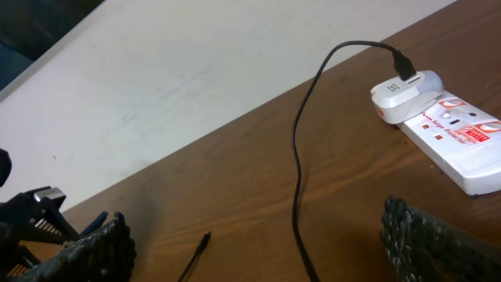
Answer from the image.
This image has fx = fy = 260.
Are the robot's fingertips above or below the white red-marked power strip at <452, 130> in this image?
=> below
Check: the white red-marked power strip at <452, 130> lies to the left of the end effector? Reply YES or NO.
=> NO
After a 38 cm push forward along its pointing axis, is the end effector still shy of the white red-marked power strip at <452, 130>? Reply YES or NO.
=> NO
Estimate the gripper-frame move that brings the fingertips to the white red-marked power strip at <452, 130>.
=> right: 20.0 cm, down: 2.3 cm and forward: 15.8 cm
